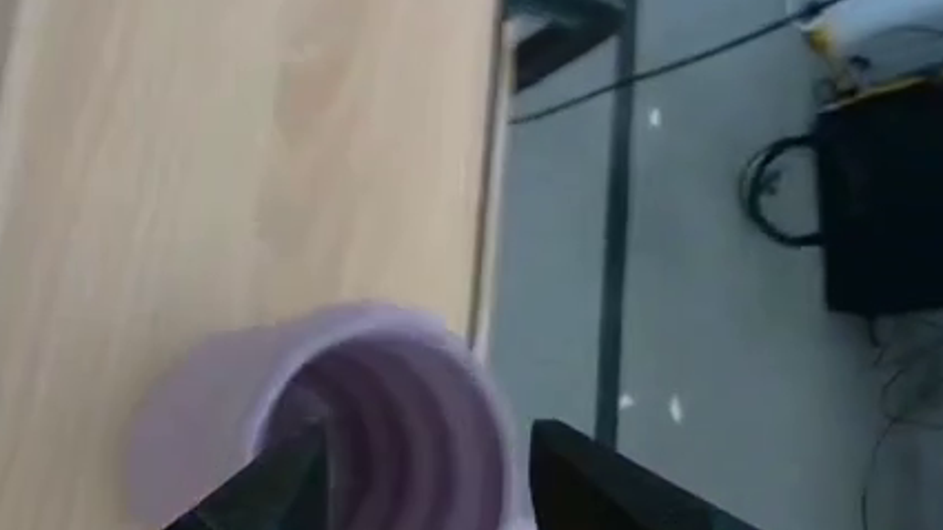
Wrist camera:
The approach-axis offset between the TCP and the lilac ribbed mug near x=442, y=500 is 7.8 centimetres.
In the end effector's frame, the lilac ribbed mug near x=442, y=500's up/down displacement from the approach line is 6.4 centimetres down.
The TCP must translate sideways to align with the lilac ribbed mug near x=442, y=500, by 1.0 centimetres to the right.
